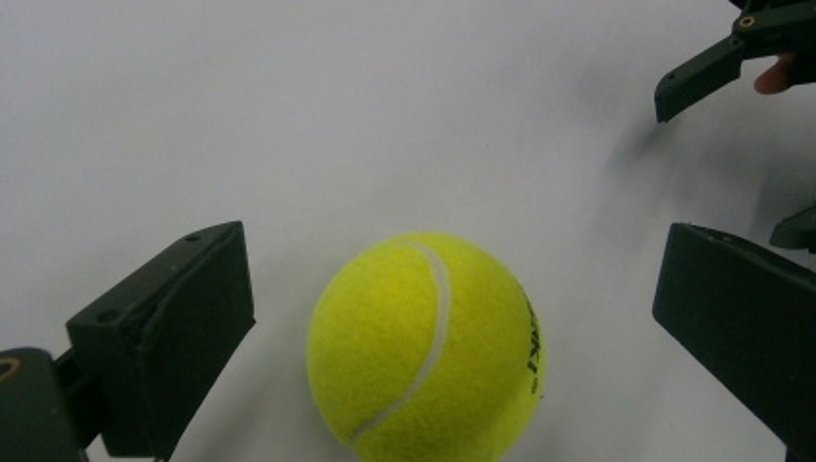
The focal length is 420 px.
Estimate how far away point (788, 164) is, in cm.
26.6
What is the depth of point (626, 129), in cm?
23.6
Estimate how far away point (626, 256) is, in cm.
20.2
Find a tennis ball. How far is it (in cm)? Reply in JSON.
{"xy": [426, 345], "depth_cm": 9.1}
